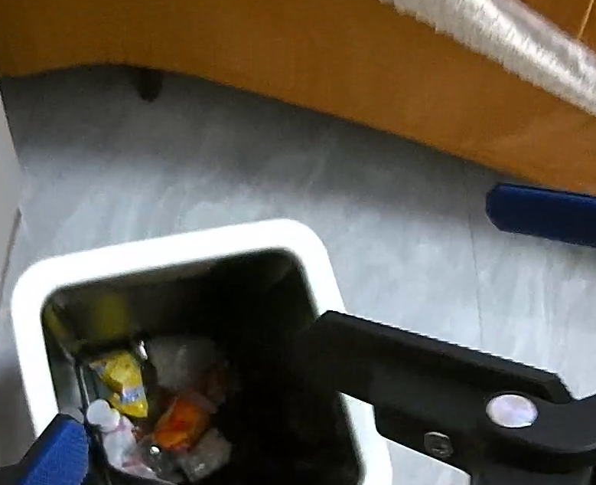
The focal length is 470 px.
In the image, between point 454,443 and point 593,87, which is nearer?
point 454,443

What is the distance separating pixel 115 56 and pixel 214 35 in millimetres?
121

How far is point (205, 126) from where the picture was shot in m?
0.71

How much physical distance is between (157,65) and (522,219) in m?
0.48

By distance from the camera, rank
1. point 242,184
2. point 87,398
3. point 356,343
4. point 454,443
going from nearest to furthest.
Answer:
point 454,443, point 356,343, point 87,398, point 242,184

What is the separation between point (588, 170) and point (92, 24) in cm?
71.7

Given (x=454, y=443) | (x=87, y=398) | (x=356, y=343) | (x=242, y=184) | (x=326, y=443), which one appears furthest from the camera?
(x=242, y=184)

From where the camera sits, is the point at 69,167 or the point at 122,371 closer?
the point at 122,371

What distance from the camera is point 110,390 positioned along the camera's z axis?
1.592 ft

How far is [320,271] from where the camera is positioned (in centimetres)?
32.3

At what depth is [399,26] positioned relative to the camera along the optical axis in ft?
1.42

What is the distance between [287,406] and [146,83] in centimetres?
52.9

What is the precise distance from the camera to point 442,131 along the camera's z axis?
62.6cm

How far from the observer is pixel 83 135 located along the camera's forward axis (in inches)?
24.75

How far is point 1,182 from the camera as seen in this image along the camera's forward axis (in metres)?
0.39

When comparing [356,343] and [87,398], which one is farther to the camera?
[87,398]

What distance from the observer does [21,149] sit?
0.58 meters

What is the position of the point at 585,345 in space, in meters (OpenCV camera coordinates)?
(0.620, 0.201, 0.859)

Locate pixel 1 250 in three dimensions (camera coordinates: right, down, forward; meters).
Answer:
(-0.308, 0.002, 0.422)

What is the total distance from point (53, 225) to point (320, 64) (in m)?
0.39

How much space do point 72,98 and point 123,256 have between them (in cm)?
50.0

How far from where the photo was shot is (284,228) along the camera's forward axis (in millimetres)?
318

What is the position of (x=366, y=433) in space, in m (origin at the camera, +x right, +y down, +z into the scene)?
(0.048, 0.127, 0.296)
